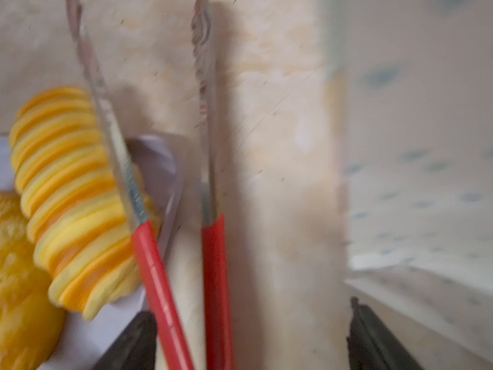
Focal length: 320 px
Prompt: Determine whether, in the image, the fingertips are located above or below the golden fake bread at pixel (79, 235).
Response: The fingertips appear below the golden fake bread at pixel (79, 235) in the image.

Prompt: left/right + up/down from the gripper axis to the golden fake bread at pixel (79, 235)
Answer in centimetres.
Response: You'd move 8.6 centimeters left and 2.1 centimeters down.

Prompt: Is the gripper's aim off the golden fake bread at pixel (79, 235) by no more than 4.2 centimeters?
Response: Nope

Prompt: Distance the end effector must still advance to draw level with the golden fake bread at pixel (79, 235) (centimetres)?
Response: Around 6.7 centimeters forward.

